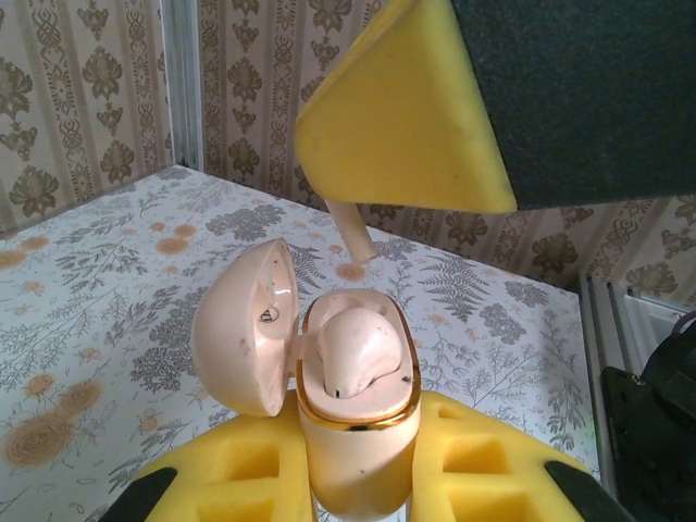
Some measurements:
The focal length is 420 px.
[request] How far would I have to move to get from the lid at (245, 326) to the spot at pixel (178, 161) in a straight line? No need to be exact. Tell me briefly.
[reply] Just about 84 cm.
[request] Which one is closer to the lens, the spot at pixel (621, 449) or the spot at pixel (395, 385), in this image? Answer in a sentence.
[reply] I'd say the spot at pixel (395, 385).
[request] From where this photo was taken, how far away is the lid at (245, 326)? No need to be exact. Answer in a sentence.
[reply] I'd estimate 6 cm.
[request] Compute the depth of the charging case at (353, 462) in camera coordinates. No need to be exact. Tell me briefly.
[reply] Around 7 cm.
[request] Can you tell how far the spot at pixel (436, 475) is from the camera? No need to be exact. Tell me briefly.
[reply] Roughly 6 cm.
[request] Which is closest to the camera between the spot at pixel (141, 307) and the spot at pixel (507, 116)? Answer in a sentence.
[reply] It looks like the spot at pixel (507, 116) is nearer.
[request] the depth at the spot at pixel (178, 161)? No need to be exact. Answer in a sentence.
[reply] It's 81 cm away.
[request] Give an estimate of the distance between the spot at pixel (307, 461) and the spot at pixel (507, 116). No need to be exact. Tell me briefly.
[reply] About 6 cm, straight-line.
